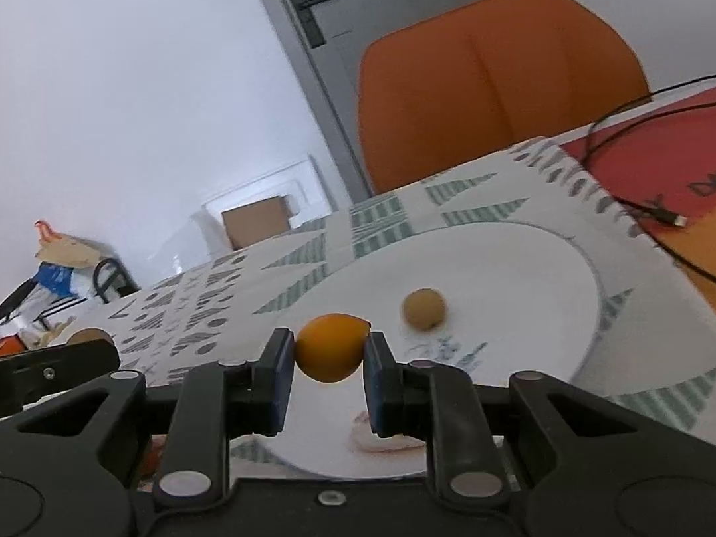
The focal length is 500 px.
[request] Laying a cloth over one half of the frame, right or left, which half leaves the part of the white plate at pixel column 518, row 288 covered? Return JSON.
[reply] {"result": "right"}
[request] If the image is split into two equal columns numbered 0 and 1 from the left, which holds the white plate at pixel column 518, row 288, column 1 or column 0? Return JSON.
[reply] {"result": "column 1"}
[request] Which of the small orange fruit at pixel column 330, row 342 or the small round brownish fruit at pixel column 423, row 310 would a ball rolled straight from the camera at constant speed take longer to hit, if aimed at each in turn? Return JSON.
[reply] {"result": "the small round brownish fruit"}
